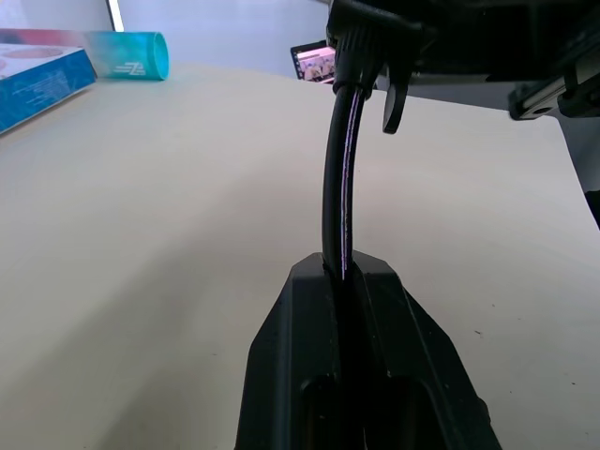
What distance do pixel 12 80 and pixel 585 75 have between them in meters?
0.462

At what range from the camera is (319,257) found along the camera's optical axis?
0.088 metres

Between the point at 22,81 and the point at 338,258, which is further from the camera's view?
the point at 22,81

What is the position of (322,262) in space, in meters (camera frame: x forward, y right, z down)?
(0.084, 0.004, 0.008)

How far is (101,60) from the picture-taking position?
0.507 m

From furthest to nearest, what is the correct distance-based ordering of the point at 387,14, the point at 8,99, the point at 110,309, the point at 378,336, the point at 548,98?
the point at 8,99, the point at 110,309, the point at 548,98, the point at 387,14, the point at 378,336

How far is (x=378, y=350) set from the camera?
0.197 ft

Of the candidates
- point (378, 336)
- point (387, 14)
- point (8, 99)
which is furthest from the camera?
point (8, 99)

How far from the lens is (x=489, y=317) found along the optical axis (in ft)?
0.627

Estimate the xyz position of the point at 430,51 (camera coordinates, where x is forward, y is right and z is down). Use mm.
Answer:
(95, 33, -46)

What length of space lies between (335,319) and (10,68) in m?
0.473

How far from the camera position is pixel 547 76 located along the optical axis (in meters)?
0.107

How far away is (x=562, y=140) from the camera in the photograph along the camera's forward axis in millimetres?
400

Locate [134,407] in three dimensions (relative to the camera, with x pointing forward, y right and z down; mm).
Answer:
(150, -68, 73)

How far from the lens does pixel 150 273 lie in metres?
0.214

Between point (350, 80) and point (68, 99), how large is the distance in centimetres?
55.0

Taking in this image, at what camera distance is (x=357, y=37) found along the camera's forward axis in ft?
0.284

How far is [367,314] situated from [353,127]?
0.151ft

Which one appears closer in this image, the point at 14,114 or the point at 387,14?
the point at 387,14

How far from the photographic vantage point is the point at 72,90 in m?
0.436

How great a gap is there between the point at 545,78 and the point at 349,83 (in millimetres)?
63

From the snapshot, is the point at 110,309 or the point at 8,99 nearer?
the point at 110,309
